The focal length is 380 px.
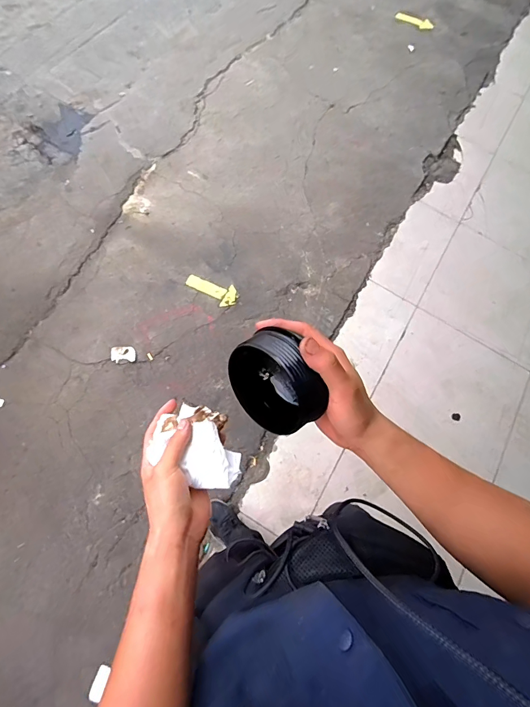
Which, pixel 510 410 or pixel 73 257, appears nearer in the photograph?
pixel 510 410

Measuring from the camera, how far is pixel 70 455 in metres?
1.560

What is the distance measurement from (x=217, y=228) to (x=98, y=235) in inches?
24.67

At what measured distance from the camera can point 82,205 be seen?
206.9 cm

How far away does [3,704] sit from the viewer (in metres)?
1.239

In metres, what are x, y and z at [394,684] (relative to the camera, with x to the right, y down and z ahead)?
(0.083, 0.212, 0.244)

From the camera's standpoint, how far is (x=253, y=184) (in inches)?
83.01

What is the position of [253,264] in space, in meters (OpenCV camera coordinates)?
(-0.058, -0.446, 1.912)

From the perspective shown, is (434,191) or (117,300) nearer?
(117,300)

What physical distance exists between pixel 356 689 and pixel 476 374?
177.5cm

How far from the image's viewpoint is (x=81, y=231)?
1.998 metres

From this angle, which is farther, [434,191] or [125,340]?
[434,191]

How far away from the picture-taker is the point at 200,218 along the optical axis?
2.033 m

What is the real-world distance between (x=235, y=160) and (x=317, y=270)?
85.2 cm

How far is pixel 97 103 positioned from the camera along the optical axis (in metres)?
2.331

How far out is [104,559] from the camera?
1420 millimetres

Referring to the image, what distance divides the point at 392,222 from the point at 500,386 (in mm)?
977

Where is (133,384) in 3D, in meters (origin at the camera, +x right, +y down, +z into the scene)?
(-0.583, 0.139, 1.683)

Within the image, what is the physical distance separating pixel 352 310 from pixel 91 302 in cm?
125.7

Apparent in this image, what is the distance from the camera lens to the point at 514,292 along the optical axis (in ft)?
6.400

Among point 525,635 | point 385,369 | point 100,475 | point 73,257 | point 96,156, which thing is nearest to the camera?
point 525,635

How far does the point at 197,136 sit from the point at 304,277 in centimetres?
114.6

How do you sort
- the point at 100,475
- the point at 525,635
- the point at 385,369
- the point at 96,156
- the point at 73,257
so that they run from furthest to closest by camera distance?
the point at 96,156 > the point at 73,257 > the point at 385,369 > the point at 100,475 > the point at 525,635
